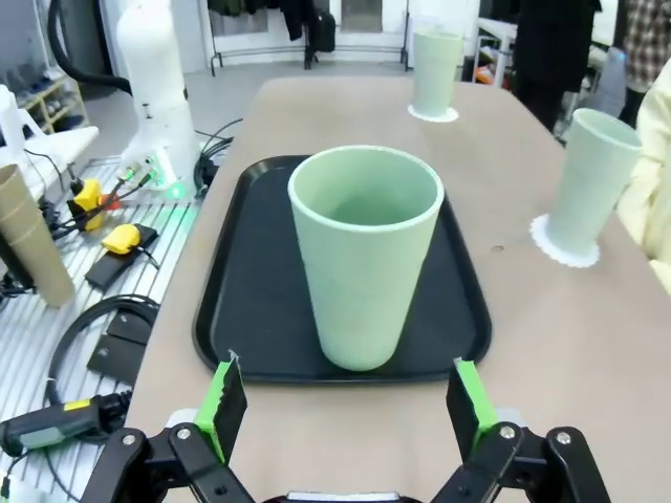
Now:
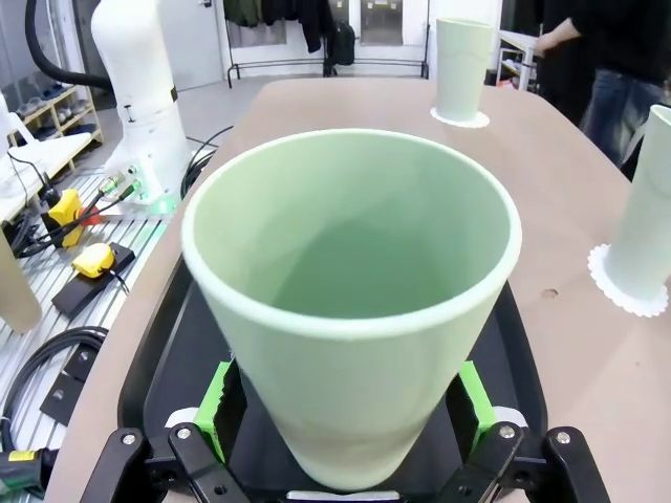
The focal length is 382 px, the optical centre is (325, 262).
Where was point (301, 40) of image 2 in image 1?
[283, 28]
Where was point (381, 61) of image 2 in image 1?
[361, 48]
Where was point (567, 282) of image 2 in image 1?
[512, 241]
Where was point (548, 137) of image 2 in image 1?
[508, 130]
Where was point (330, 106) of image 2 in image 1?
[323, 103]
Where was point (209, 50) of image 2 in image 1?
[192, 40]
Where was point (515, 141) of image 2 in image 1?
[479, 134]
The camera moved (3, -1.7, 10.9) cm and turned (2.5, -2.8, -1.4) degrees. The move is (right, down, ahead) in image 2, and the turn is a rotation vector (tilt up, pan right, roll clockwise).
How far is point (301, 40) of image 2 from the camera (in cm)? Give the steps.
Same point in image 1: (283, 28)
Lens distortion: too large to triangulate
Estimated depth ~ 297.3 cm
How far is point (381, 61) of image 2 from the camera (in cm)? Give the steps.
Same point in image 1: (361, 48)
Lens distortion: too large to triangulate
Estimated depth ~ 301.9 cm
